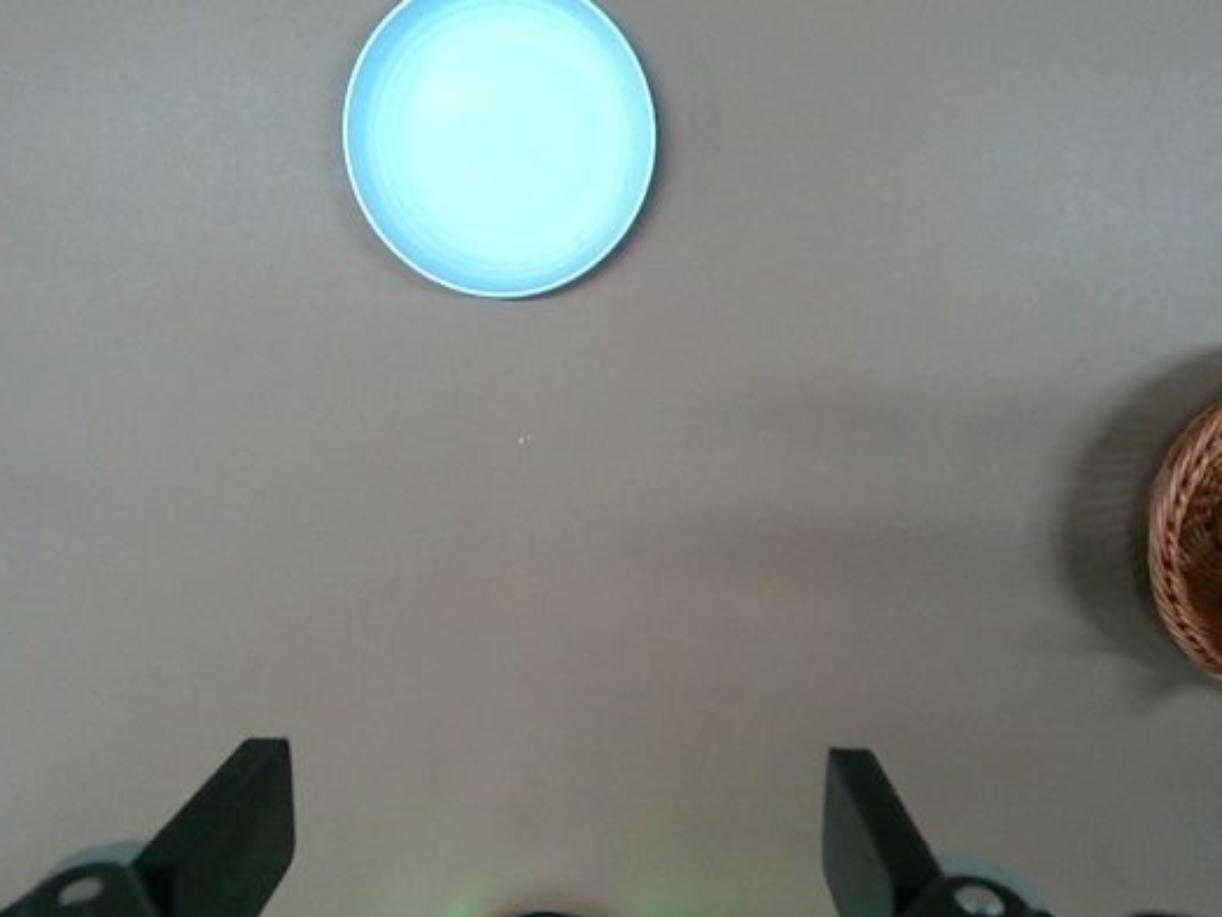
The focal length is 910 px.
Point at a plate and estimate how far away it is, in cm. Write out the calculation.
Pixel: (497, 103)
Edges: (343, 133), (654, 133)
Apparent size = 654 - 343 = 311 px
Physical size ≈ 19.8 cm
Depth = focal length * physical size / apparent size = 910 * 19.8 / 311 = 57.9 cm
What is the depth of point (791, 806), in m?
0.699
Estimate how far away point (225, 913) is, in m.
0.125
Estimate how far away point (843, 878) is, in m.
0.138
